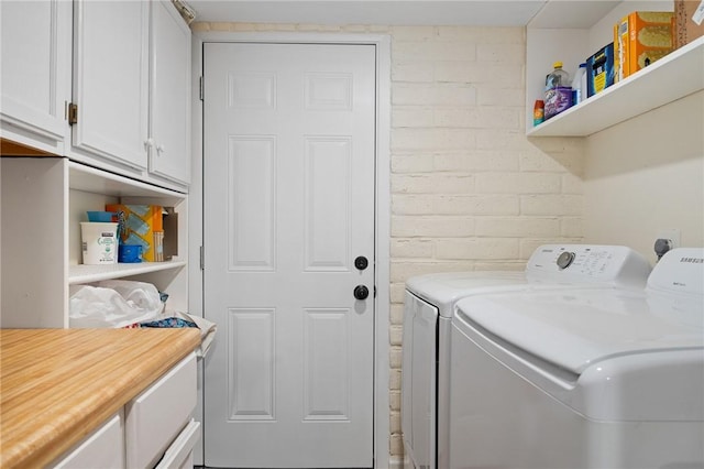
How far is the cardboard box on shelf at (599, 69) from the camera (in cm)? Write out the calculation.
Endpoints: (612, 42), (589, 96)
True size ≈ 22.1 cm
Size in pixels = √((612 - 589)² + (96 - 42)²) = 59 px
Focal length ≈ 440 px
Distance from the camera = focal length × true size / size in pixels = 440 × 22.1 / 59 = 164.8 cm
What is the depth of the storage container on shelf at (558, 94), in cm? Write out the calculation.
Endpoints: (557, 61), (557, 114)
True size ≈ 24.1 cm
Size in pixels = 114 - 61 = 53 px
Distance from the camera = focal length × true size / size in pixels = 440 × 24.1 / 53 = 200.1 cm
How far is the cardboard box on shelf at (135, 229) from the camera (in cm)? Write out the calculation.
Endpoints: (105, 210), (164, 210)
True size ≈ 24.9 cm
Size in pixels = 164 - 105 = 59 px
Distance from the camera = focal length × true size / size in pixels = 440 × 24.9 / 59 = 185.7 cm
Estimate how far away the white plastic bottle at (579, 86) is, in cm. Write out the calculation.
Endpoints: (580, 64), (580, 103)
True size ≈ 16.7 cm
Size in pixels = 103 - 64 = 39 px
Distance from the camera = focal length × true size / size in pixels = 440 × 16.7 / 39 = 188.4 cm
